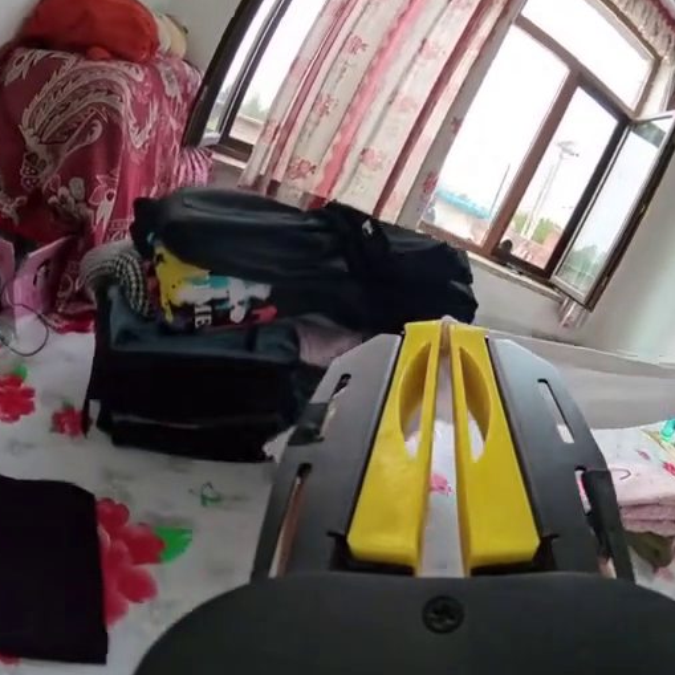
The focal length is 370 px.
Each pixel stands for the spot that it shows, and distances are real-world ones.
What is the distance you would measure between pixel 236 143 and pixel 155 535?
2054mm

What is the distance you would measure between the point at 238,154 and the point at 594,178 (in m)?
2.522

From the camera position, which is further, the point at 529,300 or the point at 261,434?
the point at 529,300

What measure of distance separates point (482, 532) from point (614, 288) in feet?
9.971

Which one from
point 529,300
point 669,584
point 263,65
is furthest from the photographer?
point 529,300

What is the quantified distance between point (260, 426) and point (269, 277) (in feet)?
1.203

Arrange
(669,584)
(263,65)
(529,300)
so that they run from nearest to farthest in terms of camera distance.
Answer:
(669,584)
(263,65)
(529,300)

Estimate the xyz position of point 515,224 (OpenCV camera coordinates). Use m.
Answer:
(1.291, -0.859, 2.488)

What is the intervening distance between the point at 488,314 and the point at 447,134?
124.5cm

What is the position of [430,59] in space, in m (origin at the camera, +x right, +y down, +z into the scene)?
(0.418, -1.581, 1.730)

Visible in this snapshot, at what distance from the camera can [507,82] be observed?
1.973 meters

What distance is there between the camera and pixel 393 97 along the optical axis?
1.833m

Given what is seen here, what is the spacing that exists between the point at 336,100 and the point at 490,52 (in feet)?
3.233

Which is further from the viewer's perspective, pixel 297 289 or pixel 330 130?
pixel 330 130

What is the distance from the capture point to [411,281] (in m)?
0.803

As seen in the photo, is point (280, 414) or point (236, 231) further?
point (280, 414)

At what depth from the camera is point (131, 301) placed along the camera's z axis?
633 mm

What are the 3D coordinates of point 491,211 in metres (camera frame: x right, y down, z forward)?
(1.064, -0.917, 2.421)

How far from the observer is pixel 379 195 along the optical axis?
6.720 ft

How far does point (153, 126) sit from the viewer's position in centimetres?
121.0

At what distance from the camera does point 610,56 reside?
5.903ft

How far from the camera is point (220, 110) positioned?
1895 millimetres

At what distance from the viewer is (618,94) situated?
1.946 meters
